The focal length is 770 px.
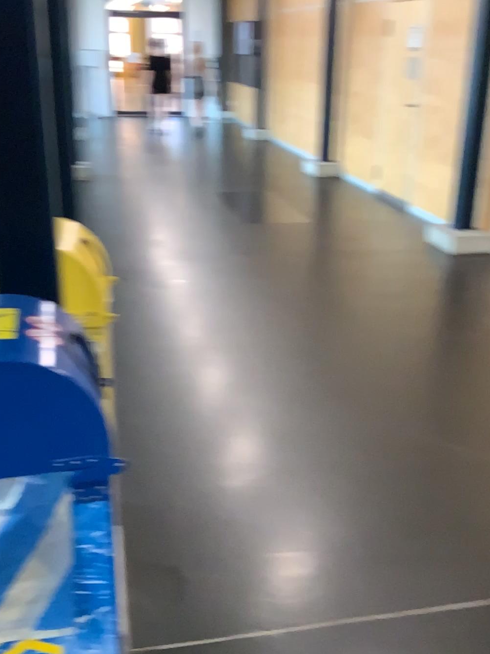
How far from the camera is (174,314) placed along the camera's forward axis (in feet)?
15.7

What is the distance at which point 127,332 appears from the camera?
4.44 metres

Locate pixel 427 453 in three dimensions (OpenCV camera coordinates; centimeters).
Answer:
(77, 53, 323)

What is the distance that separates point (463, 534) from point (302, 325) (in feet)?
6.95

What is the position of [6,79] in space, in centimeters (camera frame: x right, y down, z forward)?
(-53, -55, 175)

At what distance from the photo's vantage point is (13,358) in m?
1.36

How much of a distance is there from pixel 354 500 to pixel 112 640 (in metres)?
1.47

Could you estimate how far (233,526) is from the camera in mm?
2709

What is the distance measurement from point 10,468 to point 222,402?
2.28 m

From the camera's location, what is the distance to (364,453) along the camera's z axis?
10.6ft

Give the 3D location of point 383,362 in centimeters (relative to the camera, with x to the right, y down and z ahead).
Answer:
(74, 19, 413)

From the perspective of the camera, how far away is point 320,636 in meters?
2.21

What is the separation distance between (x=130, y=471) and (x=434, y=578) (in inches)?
47.7

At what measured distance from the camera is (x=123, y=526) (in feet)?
8.59

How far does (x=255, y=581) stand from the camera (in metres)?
2.43

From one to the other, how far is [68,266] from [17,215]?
0.55 feet

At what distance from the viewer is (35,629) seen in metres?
1.53
